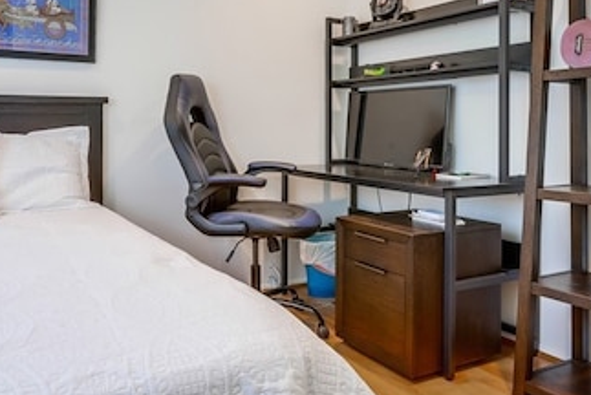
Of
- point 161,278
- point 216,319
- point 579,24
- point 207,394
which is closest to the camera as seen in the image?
point 207,394

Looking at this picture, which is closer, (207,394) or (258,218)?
(207,394)

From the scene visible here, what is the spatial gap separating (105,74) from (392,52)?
1.69 meters

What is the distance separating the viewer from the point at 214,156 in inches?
110

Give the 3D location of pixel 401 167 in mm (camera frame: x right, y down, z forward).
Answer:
(556, -180, 3085)

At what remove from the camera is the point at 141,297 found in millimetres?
1104

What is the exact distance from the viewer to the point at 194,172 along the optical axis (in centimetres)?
246

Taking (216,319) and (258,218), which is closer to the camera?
(216,319)

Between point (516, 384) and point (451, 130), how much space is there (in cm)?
123

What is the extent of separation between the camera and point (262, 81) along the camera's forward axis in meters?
3.25

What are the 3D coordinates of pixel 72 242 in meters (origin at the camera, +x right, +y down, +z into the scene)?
(-0.68, 0.14, 1.56)

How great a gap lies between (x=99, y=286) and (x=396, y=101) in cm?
238

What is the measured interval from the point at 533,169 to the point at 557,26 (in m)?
0.72

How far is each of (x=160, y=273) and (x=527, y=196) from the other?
1.55 m

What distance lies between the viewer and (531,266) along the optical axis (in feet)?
7.34

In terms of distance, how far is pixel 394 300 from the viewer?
2364 millimetres

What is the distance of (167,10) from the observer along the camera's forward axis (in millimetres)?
2843

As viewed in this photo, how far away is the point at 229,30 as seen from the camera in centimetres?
308

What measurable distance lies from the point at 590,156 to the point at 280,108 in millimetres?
1617

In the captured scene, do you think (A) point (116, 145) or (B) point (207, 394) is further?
(A) point (116, 145)

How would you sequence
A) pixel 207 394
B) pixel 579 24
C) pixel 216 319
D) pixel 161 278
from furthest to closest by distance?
1. pixel 579 24
2. pixel 161 278
3. pixel 216 319
4. pixel 207 394

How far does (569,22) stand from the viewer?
7.75ft

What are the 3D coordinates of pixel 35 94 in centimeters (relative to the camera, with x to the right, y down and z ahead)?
(-130, -51, 248)
